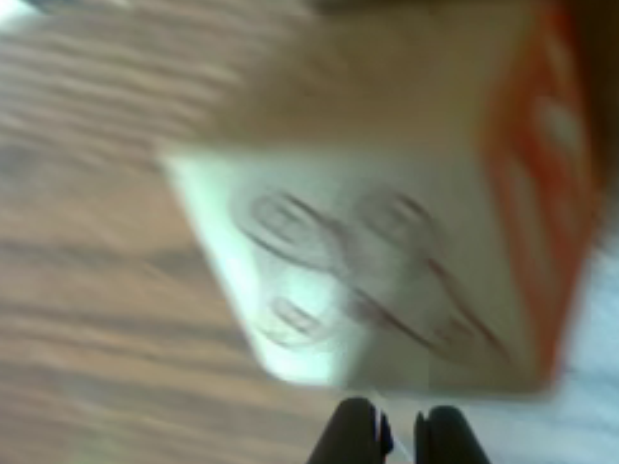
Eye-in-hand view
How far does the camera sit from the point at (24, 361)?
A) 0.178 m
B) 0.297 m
A
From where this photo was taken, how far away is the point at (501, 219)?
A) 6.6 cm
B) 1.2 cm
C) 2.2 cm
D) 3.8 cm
A
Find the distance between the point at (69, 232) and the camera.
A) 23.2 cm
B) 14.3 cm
B
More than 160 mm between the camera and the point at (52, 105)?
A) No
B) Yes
A
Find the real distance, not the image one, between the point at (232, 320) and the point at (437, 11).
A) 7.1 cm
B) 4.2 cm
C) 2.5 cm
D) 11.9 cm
A
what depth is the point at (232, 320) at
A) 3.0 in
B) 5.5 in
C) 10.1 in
B
